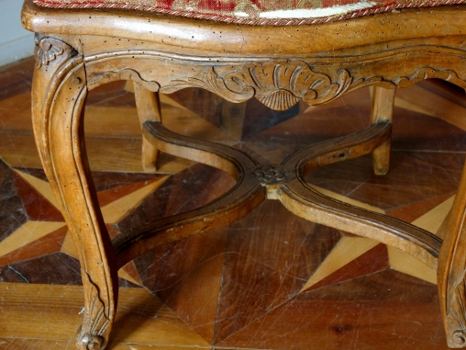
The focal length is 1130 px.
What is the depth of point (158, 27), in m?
1.20
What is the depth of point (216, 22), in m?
1.19
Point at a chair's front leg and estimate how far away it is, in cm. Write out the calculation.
Pixel: (73, 180)
Edges: (49, 39), (104, 348)
Span in the image = √((104 - 49)² + (348 - 39)²) = 314 px
Real span ≈ 35.7 cm
Depth = focal length × real span / span in the image = 1130 × 35.7 / 314 = 128.5 cm
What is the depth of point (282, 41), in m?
1.20
